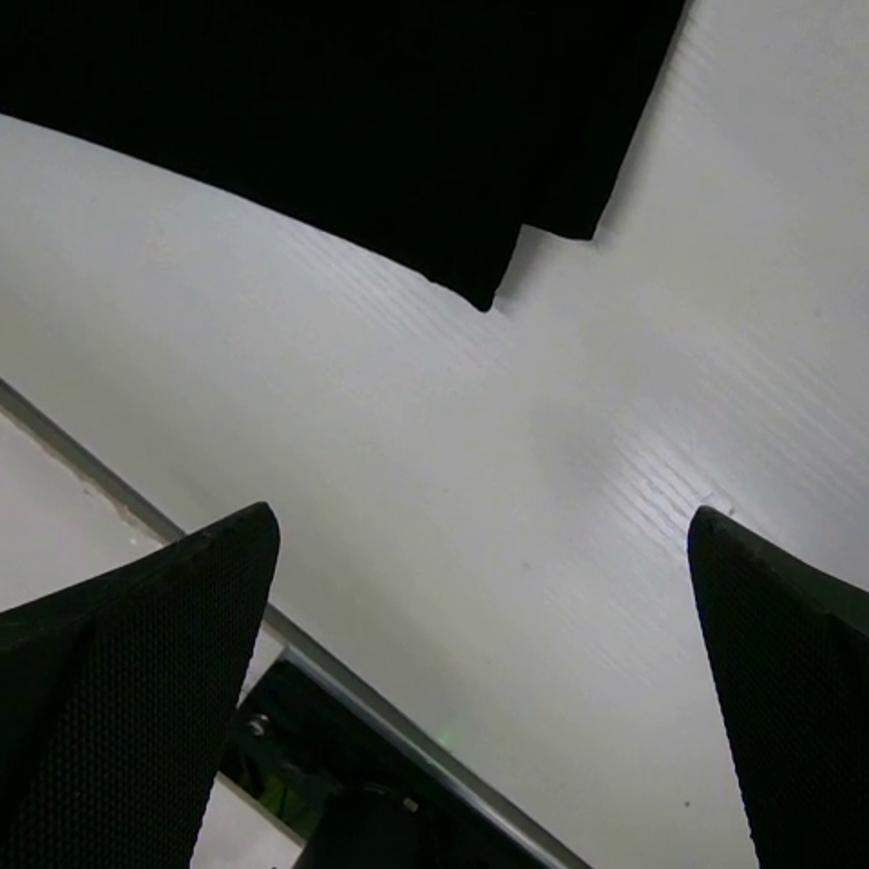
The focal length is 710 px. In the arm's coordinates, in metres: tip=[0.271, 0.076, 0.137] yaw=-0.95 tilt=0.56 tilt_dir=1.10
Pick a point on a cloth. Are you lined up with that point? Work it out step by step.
Cloth: at (417, 127)
Spot straight below the gripper: (590, 361)
Error right in the picture ≈ -0.063 m
Error up in the picture ≈ 0.079 m
Picture right, in the arm's axes = (cos(yaw), sin(yaw)) = (cos(-0.95), sin(-0.95)) = (0.582, -0.813)
Picture up, in the arm's axes = (-sin(yaw), cos(yaw)) = (0.813, 0.582)
Move = error right · picture right + error up · picture up = -0.063 · (0.582, -0.813) + 0.079 · (0.813, 0.582) = (0.028, 0.097) m
Goal = tip + move = (0.271, 0.076) + (0.028, 0.097) = (0.299, 0.173) m
Distance to move = √(0.028² + 0.097²) = 0.101 m
Lined up (within 0.02 m)? 0.101 ≥ 0.02, so no
